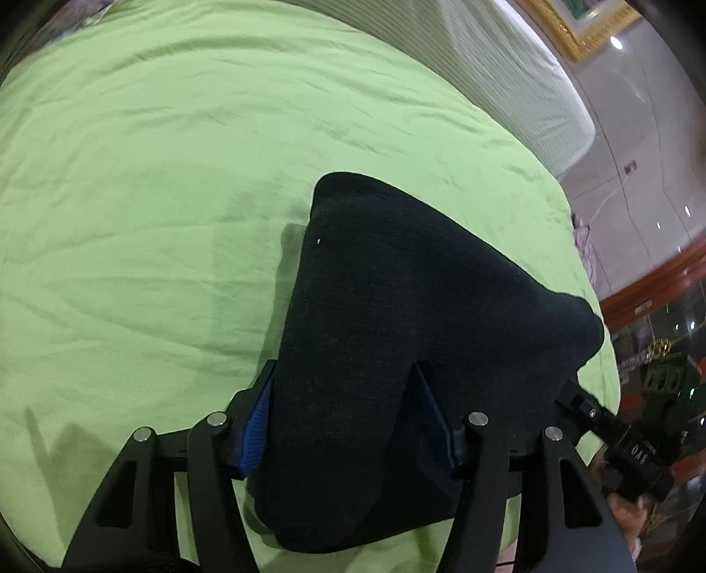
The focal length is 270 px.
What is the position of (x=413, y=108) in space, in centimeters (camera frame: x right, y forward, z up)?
(8.5, 28.5, 24.4)

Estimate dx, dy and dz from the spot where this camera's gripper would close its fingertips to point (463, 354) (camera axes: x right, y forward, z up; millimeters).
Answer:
(61, 2, 4)

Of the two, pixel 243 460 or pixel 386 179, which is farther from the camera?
pixel 386 179

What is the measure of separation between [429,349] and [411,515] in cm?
8.3

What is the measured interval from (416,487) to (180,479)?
0.338 feet

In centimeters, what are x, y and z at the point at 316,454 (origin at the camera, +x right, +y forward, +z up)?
(-1.2, 8.9, -6.0)

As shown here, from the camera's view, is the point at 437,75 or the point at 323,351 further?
the point at 437,75

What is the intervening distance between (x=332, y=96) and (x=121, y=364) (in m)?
0.301

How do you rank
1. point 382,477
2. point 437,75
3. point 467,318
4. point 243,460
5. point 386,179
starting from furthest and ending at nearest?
1. point 437,75
2. point 386,179
3. point 467,318
4. point 382,477
5. point 243,460

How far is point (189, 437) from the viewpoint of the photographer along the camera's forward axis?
0.201ft

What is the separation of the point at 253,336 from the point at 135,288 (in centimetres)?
6.2

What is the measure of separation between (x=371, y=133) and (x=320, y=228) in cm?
17.2

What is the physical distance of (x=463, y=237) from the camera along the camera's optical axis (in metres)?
0.139

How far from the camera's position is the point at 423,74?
1.220 feet

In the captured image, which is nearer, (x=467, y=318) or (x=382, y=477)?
(x=382, y=477)

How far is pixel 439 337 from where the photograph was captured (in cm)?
12.7

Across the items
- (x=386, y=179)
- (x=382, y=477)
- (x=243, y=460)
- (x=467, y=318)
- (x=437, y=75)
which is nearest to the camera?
(x=243, y=460)

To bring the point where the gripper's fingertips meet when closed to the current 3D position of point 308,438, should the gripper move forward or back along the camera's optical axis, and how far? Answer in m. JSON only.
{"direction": "back", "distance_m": 0.040}

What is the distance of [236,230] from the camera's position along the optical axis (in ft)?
0.445

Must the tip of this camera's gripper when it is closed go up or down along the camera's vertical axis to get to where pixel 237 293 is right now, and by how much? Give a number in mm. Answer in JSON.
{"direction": "up", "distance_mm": 36}

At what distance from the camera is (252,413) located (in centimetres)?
8.0

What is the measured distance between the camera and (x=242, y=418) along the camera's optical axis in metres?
0.076

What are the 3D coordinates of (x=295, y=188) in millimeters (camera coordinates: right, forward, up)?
(-35, 170, 71)

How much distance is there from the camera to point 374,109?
0.836 feet

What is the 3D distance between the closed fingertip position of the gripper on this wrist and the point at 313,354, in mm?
33

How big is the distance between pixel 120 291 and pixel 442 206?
24.4 centimetres

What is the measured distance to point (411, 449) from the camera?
103 millimetres
